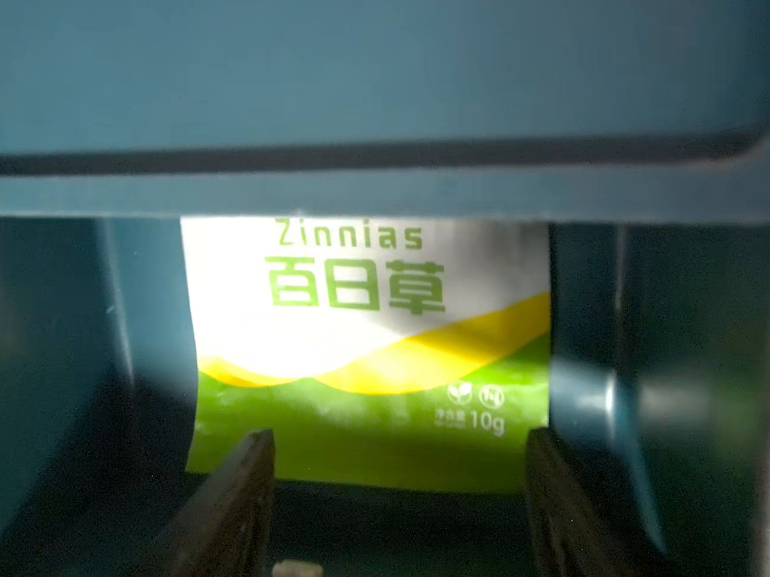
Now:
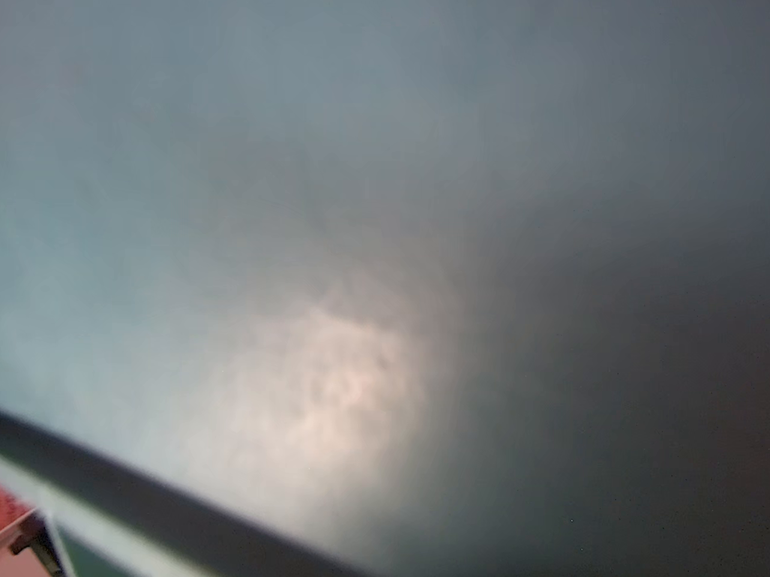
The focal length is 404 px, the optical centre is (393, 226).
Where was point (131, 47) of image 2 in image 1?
out of view
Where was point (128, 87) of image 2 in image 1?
out of view
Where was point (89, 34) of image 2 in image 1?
out of view
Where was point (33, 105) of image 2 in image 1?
out of view
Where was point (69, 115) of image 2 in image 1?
out of view
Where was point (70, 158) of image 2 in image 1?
out of view
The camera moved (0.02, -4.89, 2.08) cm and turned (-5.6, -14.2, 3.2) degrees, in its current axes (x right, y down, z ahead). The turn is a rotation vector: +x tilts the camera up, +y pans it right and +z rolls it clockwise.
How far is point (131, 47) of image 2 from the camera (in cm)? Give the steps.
In image 1: out of view, so can't triangulate
Estimated depth ≈ 3.9 cm
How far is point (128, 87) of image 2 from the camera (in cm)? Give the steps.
In image 1: out of view, so can't triangulate
Estimated depth ≈ 4.0 cm
